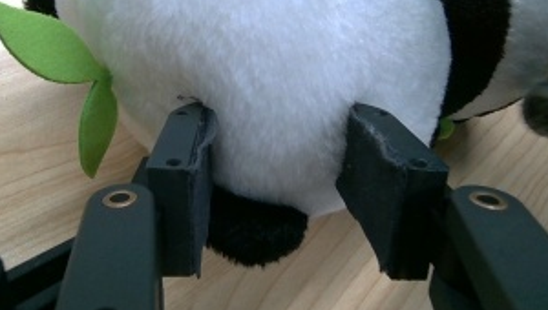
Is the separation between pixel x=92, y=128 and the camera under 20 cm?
Yes.
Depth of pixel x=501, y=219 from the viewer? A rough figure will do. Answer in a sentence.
Along the camera's viewing axis, pixel x=501, y=219 is 7 cm out.
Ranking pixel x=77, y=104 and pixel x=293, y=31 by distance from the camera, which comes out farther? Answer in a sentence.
Of pixel x=77, y=104 and pixel x=293, y=31, the one farther from the camera is pixel x=77, y=104.
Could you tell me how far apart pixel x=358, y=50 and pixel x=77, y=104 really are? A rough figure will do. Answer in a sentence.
distance from pixel x=358, y=50 to pixel x=77, y=104 is roughly 13 cm
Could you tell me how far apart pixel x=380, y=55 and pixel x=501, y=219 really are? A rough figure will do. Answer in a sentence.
The vector from pixel x=380, y=55 to pixel x=501, y=219 has a length of 6 cm.
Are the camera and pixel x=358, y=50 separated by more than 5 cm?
Yes.
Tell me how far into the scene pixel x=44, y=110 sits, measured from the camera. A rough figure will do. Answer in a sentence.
Pixel x=44, y=110 lies at roughly 16 cm from the camera.
